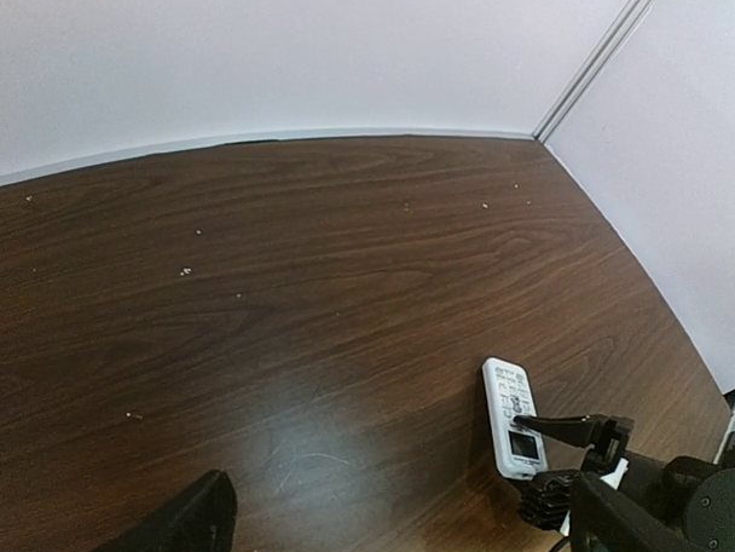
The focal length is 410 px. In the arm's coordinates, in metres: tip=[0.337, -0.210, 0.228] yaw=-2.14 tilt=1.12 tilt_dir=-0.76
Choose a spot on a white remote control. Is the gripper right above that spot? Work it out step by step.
White remote control: at (520, 449)
Spot straight below the gripper: (289, 532)
Error right in the picture ≈ 0.188 m
Error up in the picture ≈ 0.077 m
Picture right, in the arm's axes = (cos(yaw), sin(yaw)) = (cos(-2.14), sin(-2.14)) = (-0.539, -0.842)
Picture up, in the arm's axes = (-sin(yaw), cos(yaw)) = (0.842, -0.539)
Move = error right · picture right + error up · picture up = 0.188 · (-0.539, -0.842) + 0.077 · (0.842, -0.539) = (-0.036, -0.200) m
New position = tip + move = (0.337, -0.210) + (-0.036, -0.200) = (0.301, -0.410) m
Distance to move = √((-0.036)² + (-0.200)²) = 0.203 m
Lined up (within 0.02 m)? 0.203 ≥ 0.02, so no
